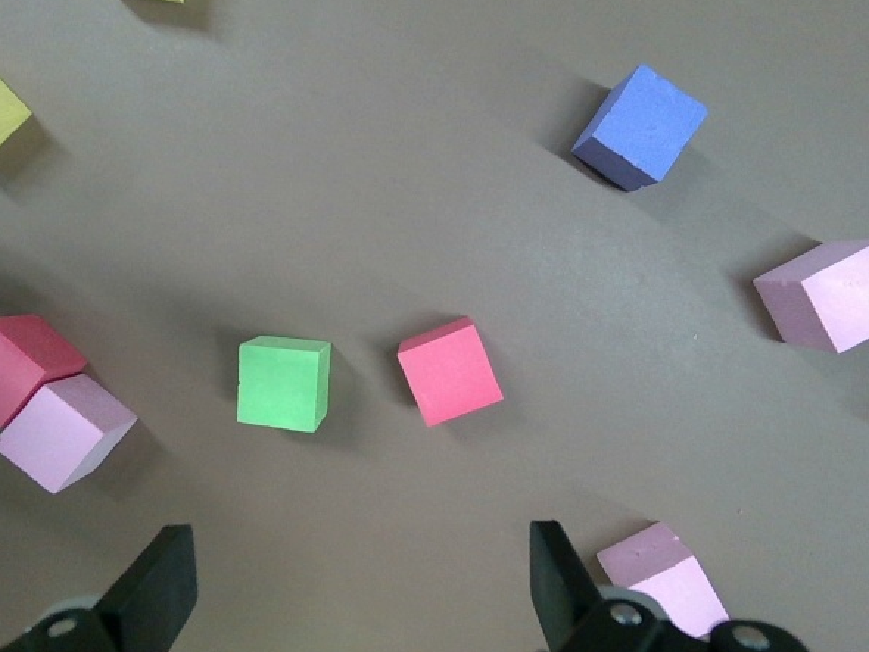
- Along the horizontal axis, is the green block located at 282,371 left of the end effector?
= yes
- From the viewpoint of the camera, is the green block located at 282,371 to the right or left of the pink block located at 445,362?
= left
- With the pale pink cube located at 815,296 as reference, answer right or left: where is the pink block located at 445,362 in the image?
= left
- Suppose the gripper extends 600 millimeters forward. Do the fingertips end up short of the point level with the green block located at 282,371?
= no
